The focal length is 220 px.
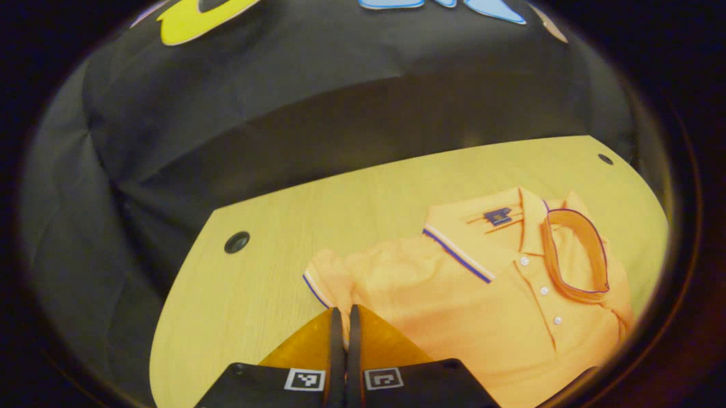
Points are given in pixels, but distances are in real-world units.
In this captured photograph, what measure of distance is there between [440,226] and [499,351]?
0.538ft

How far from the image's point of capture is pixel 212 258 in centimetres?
29.9

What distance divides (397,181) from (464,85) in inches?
10.43

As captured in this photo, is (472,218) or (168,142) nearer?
(472,218)

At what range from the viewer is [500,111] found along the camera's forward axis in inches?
14.09

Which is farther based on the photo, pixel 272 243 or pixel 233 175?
pixel 233 175

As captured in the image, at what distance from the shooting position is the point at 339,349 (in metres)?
0.078

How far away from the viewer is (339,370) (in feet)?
0.200

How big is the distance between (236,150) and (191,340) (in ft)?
1.315

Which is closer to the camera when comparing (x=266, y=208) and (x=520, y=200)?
(x=520, y=200)

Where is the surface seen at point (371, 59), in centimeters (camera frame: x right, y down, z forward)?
(2.2, -27.9, 29.5)

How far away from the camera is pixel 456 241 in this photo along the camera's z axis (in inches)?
8.39

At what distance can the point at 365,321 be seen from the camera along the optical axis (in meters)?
0.108

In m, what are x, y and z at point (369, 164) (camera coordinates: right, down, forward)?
(0.014, -0.089, 0.431)

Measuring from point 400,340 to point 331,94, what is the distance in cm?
38.8

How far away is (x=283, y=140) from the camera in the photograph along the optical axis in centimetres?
38.2

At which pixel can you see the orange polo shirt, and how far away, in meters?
(488, 306), 0.146 meters

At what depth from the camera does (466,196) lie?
0.297 meters
